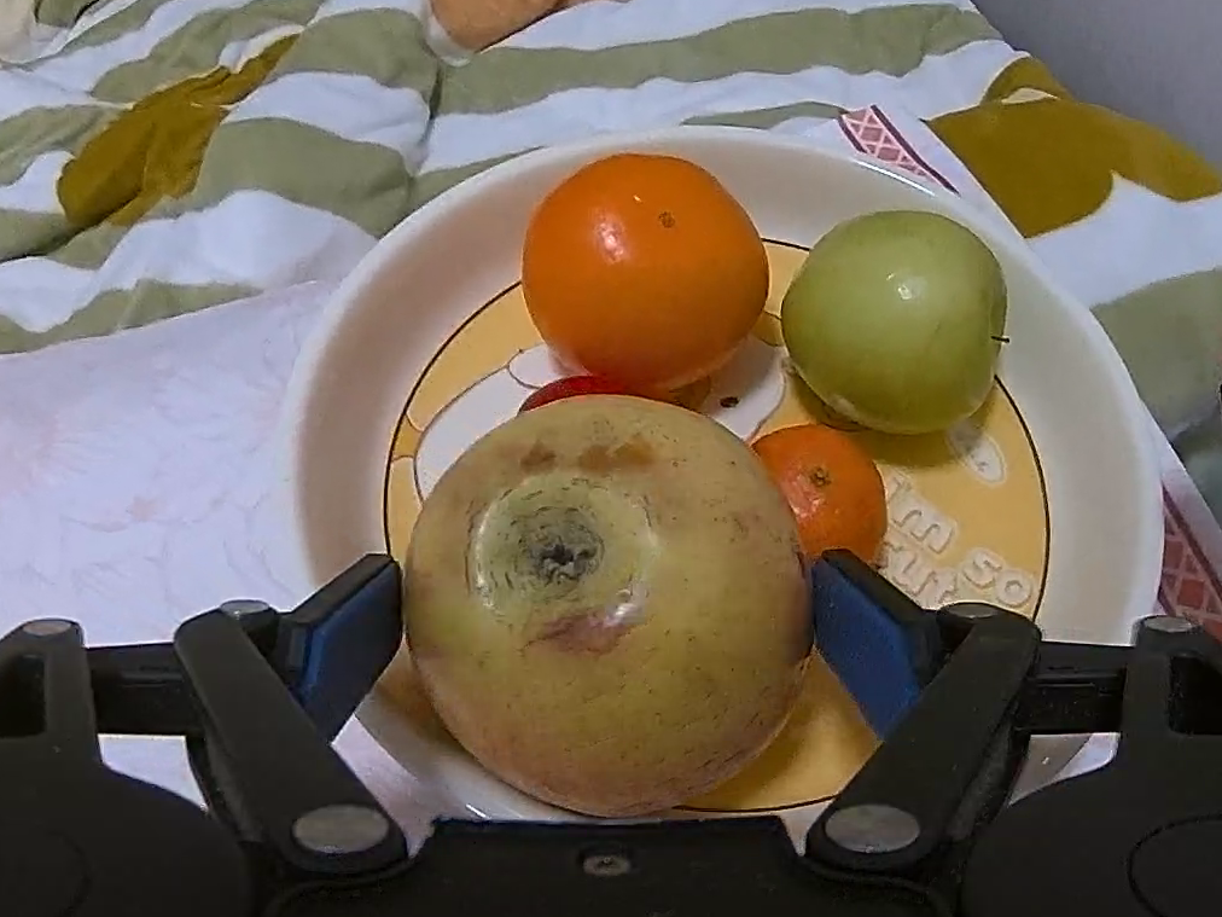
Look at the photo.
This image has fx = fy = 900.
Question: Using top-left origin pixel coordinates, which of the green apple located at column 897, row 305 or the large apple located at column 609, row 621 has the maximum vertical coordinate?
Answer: the large apple

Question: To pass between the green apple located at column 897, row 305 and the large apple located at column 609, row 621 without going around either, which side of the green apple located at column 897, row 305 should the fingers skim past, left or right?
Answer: left

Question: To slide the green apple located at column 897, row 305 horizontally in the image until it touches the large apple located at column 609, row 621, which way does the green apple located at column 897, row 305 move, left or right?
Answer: left

